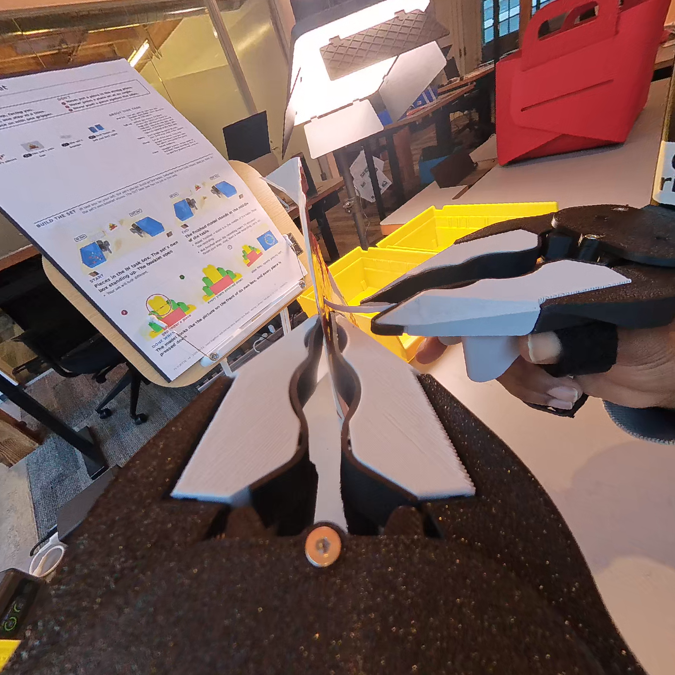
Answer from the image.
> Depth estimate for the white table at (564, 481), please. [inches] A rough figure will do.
13 in
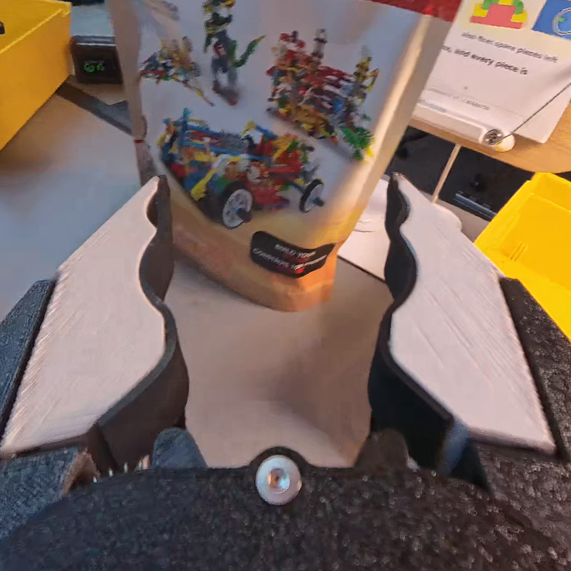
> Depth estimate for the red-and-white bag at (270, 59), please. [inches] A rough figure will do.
9 in
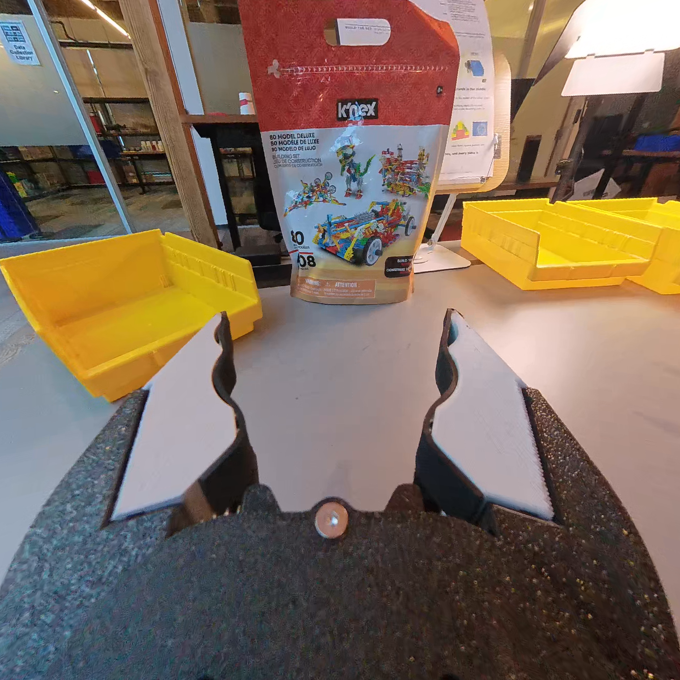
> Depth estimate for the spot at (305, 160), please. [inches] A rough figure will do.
15 in
